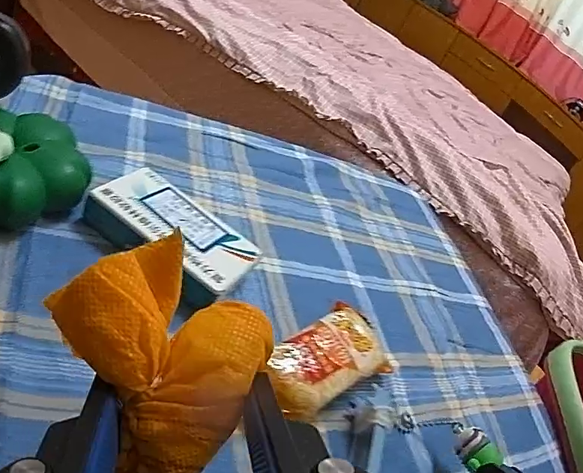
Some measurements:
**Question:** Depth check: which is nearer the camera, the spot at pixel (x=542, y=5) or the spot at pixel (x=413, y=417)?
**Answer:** the spot at pixel (x=413, y=417)

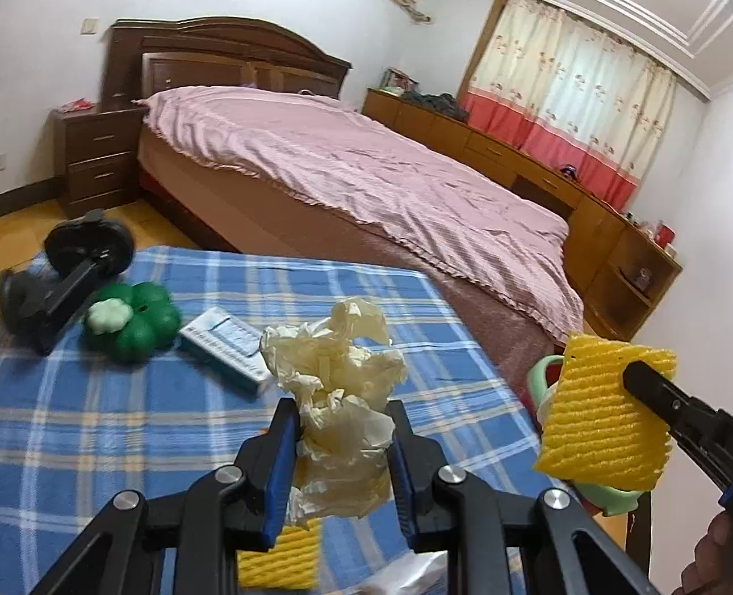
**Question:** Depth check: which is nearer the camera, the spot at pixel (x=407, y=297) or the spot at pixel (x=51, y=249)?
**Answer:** the spot at pixel (x=51, y=249)

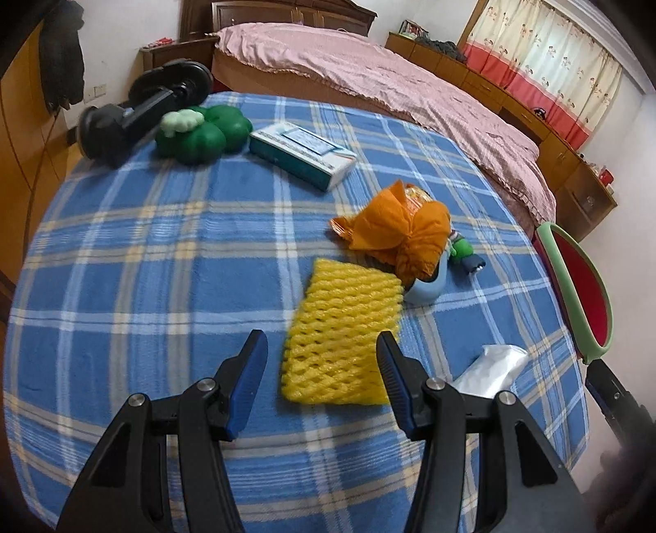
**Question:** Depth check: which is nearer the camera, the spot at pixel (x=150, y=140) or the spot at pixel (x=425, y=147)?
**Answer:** the spot at pixel (x=150, y=140)

